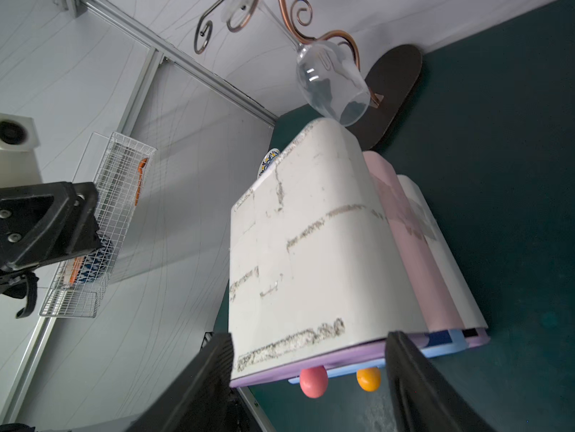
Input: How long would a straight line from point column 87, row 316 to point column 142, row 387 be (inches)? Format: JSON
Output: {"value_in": 11.0}
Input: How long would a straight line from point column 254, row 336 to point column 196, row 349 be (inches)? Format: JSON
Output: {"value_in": 27.7}
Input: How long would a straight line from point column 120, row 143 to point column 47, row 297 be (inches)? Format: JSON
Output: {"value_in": 13.6}
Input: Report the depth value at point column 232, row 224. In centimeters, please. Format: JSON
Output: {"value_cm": 32.5}
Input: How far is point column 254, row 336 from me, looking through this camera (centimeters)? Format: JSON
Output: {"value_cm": 22.2}
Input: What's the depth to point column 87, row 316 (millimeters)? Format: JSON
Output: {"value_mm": 594}
